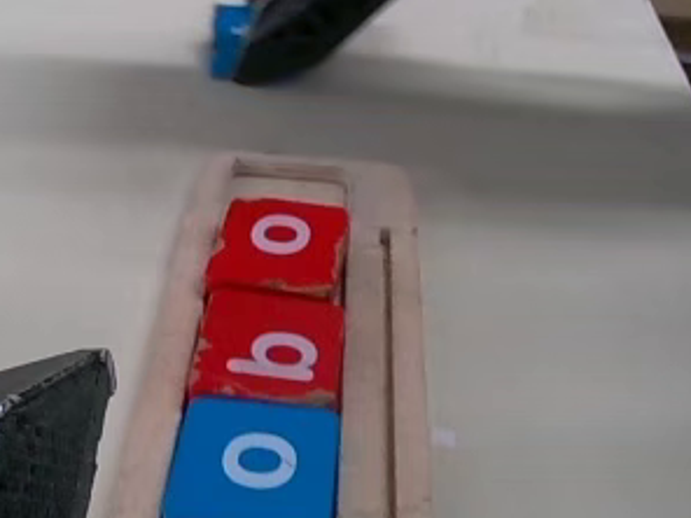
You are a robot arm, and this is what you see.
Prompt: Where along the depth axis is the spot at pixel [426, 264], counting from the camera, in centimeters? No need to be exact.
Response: Roughly 24 cm.

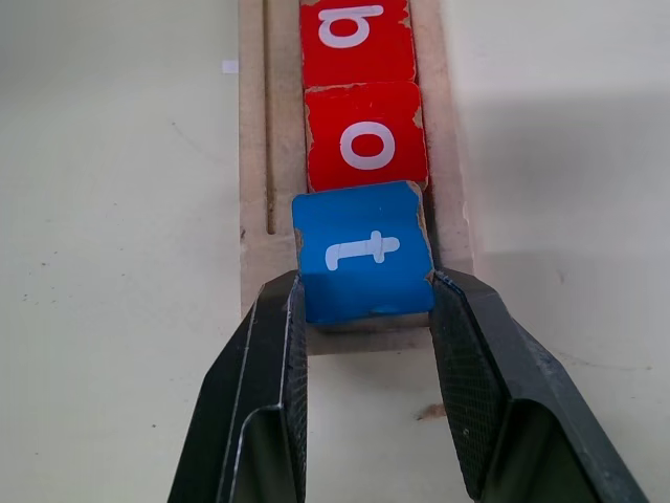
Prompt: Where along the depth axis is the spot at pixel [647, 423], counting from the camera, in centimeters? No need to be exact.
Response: Roughly 11 cm.

